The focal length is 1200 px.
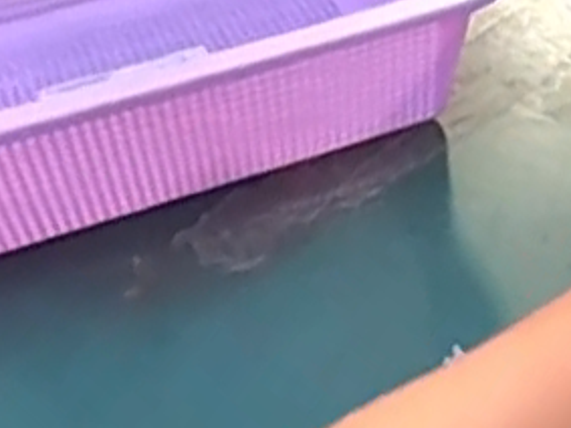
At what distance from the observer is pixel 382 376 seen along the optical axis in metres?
0.388

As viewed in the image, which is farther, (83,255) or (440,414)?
(83,255)

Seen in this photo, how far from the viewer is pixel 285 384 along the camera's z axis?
38.6 cm

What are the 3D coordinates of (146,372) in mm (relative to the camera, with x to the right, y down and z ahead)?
(-42, 49, 391)

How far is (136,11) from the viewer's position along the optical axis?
0.540 metres

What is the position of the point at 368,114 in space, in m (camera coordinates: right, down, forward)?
(0.029, -0.036, 0.429)

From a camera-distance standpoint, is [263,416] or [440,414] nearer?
[440,414]

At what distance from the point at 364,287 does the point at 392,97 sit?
0.232 ft

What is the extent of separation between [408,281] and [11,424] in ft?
0.427

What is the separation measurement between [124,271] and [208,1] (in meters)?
0.166

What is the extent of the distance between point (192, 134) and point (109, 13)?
14.6 centimetres

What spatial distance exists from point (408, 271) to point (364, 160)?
0.174 feet

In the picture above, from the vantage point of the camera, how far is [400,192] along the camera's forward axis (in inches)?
16.92

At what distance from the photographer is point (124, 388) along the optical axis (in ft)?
1.270

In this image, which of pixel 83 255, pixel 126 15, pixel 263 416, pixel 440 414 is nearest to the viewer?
pixel 440 414

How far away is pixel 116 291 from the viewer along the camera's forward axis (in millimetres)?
415

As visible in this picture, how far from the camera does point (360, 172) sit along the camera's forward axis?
0.438 metres

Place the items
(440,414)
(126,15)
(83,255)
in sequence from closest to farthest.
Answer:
1. (440,414)
2. (83,255)
3. (126,15)

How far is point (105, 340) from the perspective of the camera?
15.77 inches

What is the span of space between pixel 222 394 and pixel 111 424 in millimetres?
34

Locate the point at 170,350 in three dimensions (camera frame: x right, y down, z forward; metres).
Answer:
(-0.035, 0.043, 0.395)

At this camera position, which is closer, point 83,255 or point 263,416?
point 263,416

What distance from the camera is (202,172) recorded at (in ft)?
1.412
